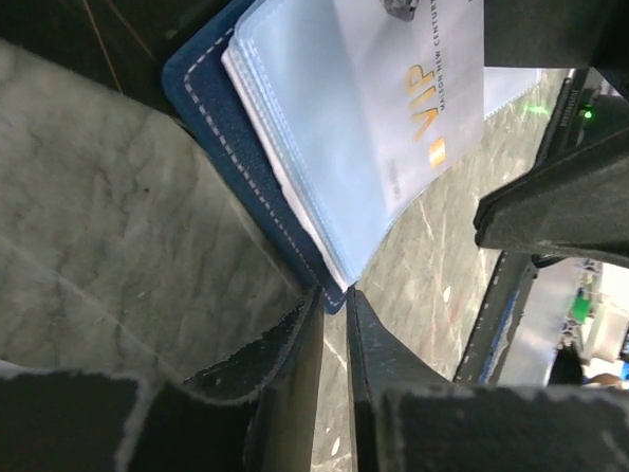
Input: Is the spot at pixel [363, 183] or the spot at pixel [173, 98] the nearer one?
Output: I'd say the spot at pixel [173, 98].
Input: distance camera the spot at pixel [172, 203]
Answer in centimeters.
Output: About 10.6 cm from the camera.
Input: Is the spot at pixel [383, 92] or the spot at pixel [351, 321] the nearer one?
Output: The nearer one is the spot at pixel [351, 321].
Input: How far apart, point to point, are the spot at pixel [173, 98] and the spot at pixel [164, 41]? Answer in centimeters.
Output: My estimate is 1.1 cm.
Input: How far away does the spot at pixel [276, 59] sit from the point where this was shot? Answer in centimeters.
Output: Depth: 10.5 cm.
